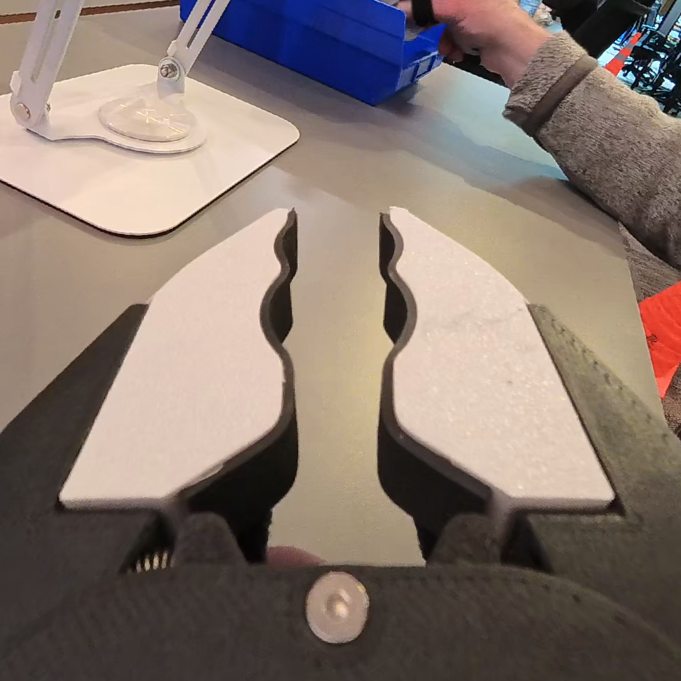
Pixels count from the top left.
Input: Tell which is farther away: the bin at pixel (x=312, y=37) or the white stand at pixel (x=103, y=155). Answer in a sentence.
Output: In terms of distance to the camera, between the bin at pixel (x=312, y=37) and the white stand at pixel (x=103, y=155) the larger belongs to the bin.
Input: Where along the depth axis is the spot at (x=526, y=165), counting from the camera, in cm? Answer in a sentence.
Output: The spot at (x=526, y=165) is at a depth of 52.6cm.
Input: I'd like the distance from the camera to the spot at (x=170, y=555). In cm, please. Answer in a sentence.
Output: The camera is separated from the spot at (x=170, y=555) by 7.0cm.
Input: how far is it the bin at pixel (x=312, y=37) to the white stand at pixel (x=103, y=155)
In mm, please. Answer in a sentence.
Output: The bin at pixel (x=312, y=37) and the white stand at pixel (x=103, y=155) are 308mm apart.
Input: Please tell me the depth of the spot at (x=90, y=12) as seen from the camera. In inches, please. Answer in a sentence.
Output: From the viewpoint of this photo, the spot at (x=90, y=12) is 19.1in away.
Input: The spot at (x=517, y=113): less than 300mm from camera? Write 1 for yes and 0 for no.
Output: 0
